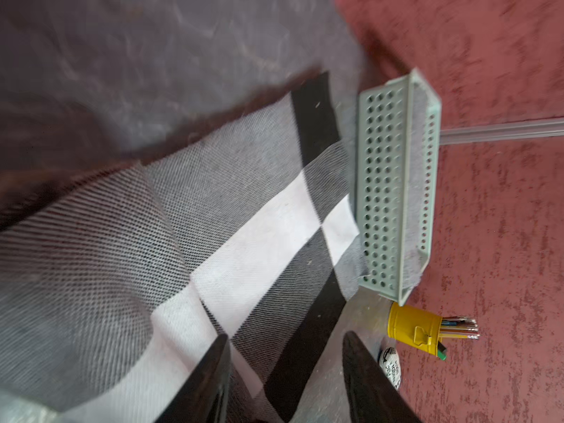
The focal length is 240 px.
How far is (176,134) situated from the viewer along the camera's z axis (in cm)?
16.9

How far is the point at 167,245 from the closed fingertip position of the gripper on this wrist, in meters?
0.090

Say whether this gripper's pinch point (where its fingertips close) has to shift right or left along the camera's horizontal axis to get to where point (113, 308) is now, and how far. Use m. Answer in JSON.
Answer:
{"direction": "left", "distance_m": 0.086}

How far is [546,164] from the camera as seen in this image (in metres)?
0.586

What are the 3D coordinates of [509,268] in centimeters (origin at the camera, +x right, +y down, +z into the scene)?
(60.4, 14.0, 61.4)

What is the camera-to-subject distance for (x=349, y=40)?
348mm

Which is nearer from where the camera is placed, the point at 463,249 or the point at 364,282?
the point at 364,282

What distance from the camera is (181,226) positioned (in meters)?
0.165

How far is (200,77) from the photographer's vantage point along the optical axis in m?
0.180

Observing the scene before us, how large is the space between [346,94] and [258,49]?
0.601 feet

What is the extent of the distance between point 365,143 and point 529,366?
0.693 metres

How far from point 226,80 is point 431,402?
941mm

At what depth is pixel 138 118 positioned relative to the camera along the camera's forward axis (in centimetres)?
15.2

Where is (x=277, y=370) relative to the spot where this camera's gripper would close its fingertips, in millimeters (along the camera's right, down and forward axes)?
(-7, 112, 164)

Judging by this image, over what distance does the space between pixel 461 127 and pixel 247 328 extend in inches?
30.99

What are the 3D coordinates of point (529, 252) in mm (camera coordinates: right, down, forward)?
(637, 99, 593)

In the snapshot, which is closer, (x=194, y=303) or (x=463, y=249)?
(x=194, y=303)

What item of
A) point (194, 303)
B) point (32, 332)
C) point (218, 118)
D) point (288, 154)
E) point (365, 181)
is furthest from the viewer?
point (365, 181)

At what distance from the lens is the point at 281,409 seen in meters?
0.268

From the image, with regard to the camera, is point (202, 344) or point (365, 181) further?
point (365, 181)

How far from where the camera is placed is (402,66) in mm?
447

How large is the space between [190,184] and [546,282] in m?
0.840

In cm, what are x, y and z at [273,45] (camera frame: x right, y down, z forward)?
(-0.8, -15.3, 23.3)

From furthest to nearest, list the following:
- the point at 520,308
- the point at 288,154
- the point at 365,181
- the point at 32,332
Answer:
the point at 520,308, the point at 365,181, the point at 288,154, the point at 32,332

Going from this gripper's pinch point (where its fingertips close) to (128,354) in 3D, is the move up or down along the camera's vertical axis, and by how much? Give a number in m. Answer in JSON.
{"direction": "down", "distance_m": 0.020}

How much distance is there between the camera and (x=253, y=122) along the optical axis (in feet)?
0.688

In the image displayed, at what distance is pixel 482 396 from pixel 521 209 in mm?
476
